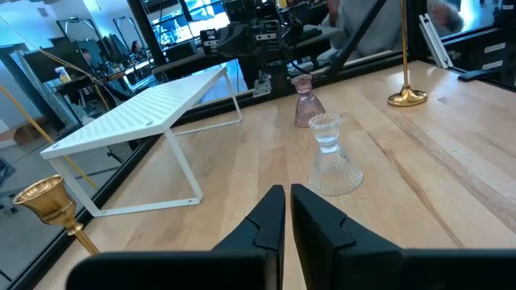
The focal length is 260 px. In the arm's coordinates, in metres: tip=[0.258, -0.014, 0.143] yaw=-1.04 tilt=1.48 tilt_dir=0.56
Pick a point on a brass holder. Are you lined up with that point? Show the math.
Brass holder: at (43, 197)
Where the gripper would land, going straight down: below the image
Gap right in the image ≈ -0.172 m
Gap up in the image ≈ 0.059 m
Image right, in the arm's axes = (cos(yaw), sin(yaw)) = (cos(-1.04), sin(-1.04)) = (0.506, -0.862)
Image up, in the arm's axes = (-sin(yaw), cos(yaw)) = (0.862, 0.506)
Move = gap right · image right + gap up · image up = -0.172 · (0.506, -0.862) + 0.059 · (0.862, 0.506) = (-0.036, 0.178) m
New position = tip + move = (0.258, -0.014) + (-0.036, 0.178) = (0.222, 0.164) m
Distance to move = √((-0.036)² + 0.178²) = 0.182 m
Lined up (within 0.02 m)? 0.182 ≥ 0.02, so no
